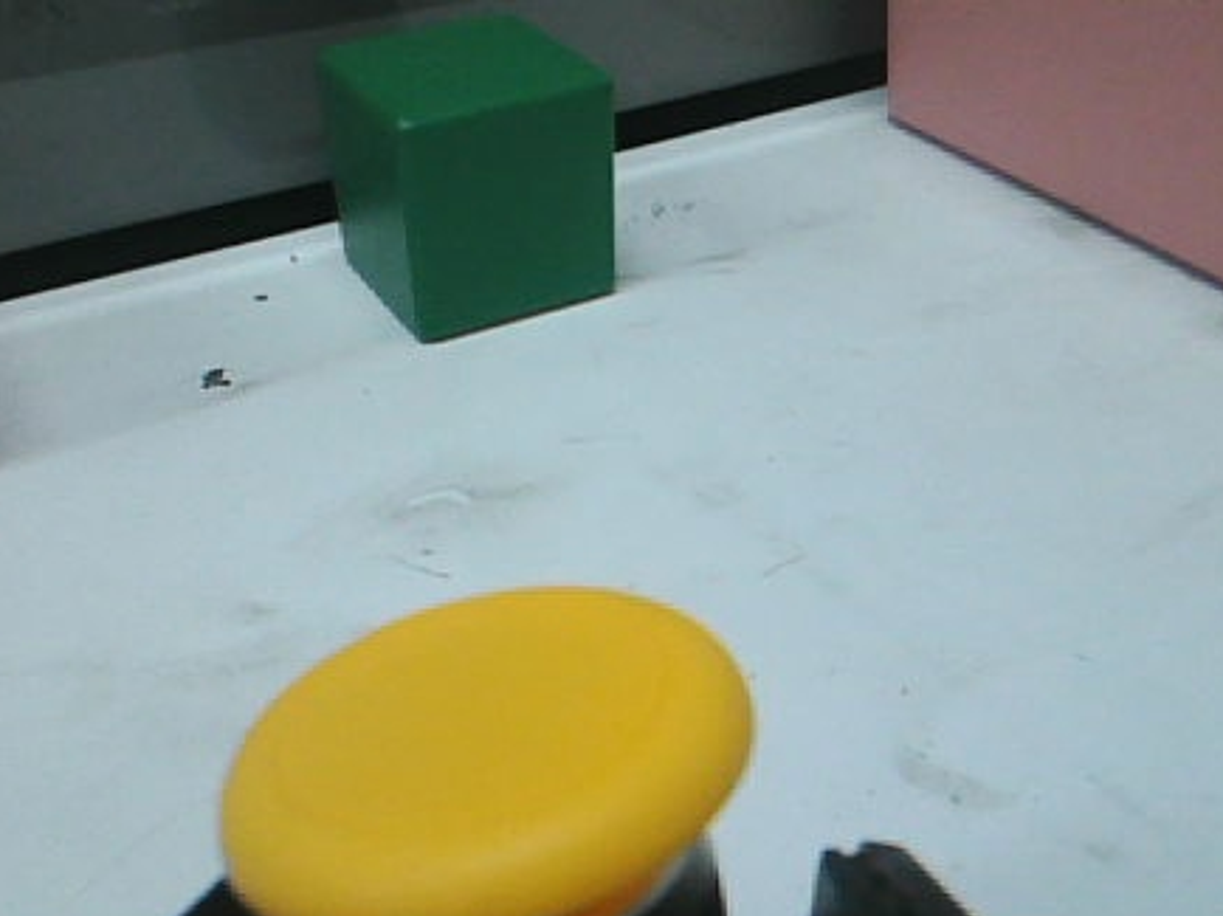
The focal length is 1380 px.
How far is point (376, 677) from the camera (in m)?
0.10
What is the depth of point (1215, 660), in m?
0.22
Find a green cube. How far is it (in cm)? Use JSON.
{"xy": [472, 128], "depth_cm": 27.6}
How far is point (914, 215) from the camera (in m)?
0.34
